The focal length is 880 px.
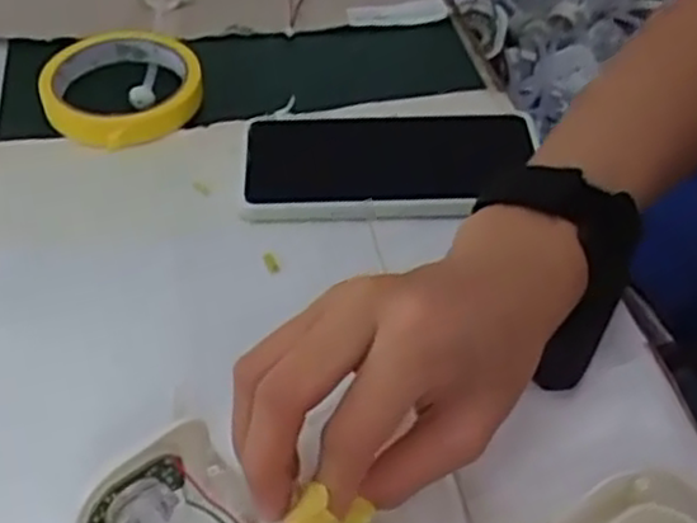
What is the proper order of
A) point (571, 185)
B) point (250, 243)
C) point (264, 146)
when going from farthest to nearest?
1. point (264, 146)
2. point (250, 243)
3. point (571, 185)

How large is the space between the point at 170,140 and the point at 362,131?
0.112 metres

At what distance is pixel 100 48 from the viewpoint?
1.804ft

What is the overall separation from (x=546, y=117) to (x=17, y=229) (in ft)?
1.373

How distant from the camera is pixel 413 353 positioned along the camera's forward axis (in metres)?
0.273

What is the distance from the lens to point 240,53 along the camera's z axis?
1.948ft

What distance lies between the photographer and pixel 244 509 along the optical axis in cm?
32.4

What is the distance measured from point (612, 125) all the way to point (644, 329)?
0.319 ft

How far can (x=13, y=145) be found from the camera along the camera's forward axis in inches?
19.78

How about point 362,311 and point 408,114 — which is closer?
point 362,311

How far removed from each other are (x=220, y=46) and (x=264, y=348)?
0.350 meters

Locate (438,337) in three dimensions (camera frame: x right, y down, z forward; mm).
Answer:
(28, 24, 276)

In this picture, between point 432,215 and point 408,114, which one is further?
point 408,114

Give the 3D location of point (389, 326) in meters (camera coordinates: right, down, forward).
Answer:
(0.013, 0.021, 0.280)

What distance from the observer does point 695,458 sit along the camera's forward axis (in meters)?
0.368

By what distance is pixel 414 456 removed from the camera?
0.297 meters

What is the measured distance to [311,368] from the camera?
0.280m

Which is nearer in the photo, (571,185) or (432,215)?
(571,185)

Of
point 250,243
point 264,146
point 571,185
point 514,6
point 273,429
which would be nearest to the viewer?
point 273,429

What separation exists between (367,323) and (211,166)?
234 mm

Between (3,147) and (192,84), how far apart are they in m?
0.113

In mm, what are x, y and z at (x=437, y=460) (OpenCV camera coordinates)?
(30, 67, 299)

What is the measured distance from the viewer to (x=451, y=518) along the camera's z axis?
34.4 centimetres
